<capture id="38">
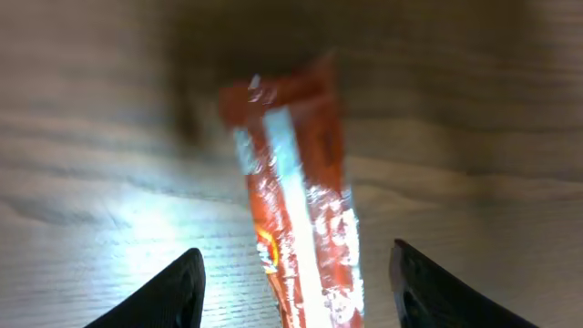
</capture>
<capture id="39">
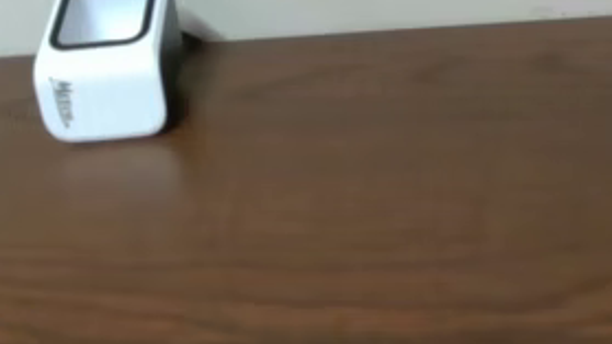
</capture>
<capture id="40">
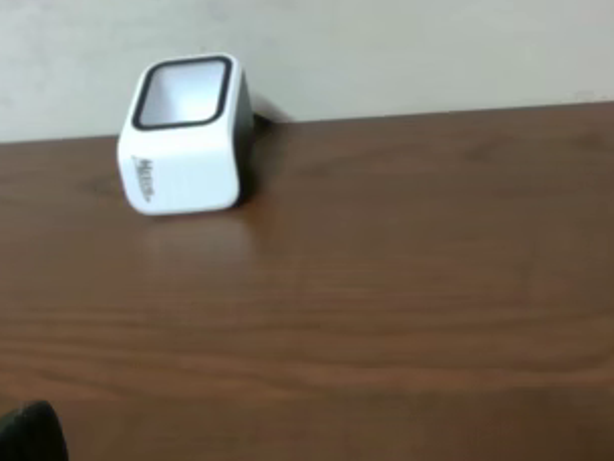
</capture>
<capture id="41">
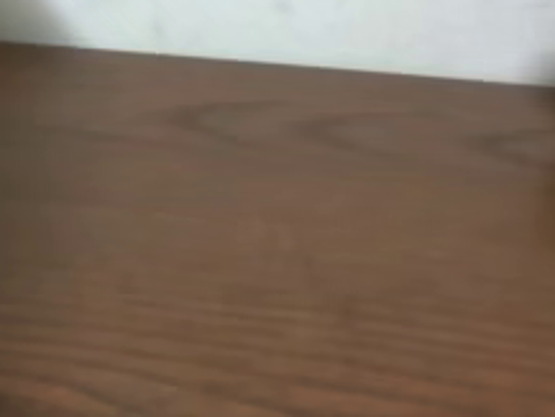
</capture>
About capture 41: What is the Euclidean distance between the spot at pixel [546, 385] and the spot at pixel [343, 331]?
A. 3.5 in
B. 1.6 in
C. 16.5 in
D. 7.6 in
A

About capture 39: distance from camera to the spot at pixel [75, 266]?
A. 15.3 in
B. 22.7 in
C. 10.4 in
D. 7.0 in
A

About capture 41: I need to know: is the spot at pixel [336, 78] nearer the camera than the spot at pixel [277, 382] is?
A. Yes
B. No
B

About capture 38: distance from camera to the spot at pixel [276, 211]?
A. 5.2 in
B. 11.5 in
A

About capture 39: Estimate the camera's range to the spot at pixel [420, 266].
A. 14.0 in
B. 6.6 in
A

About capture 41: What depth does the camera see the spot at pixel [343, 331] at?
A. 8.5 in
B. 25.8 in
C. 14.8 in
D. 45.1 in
C

